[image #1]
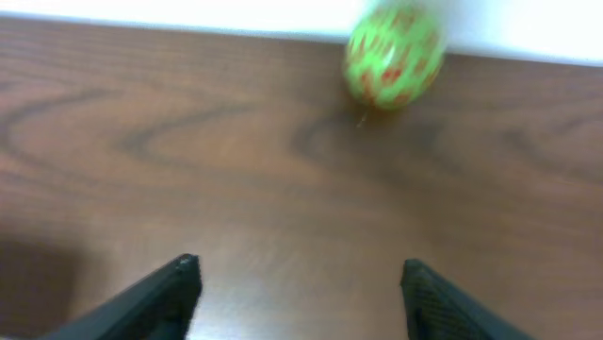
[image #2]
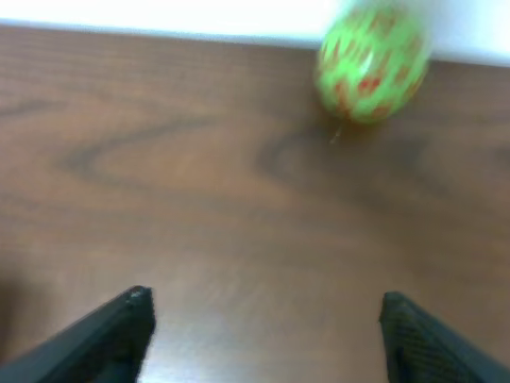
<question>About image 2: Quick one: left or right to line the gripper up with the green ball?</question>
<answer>right</answer>
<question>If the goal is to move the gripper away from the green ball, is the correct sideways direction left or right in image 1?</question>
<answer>left</answer>
